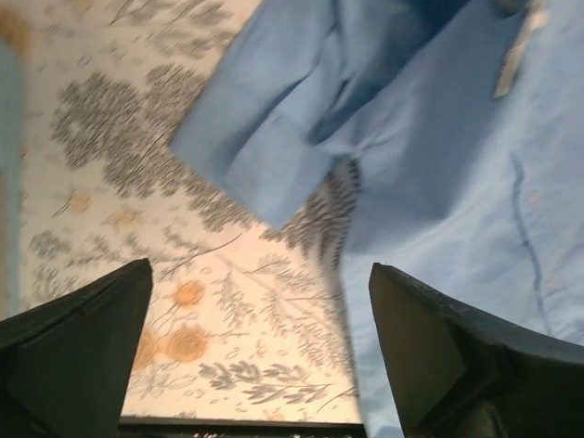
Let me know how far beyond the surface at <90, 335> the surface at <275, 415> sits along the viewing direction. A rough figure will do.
0.22 metres
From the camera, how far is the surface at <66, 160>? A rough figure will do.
0.23 metres
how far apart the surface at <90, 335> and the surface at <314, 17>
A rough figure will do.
0.23 metres
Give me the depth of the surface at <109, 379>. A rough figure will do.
0.11 metres
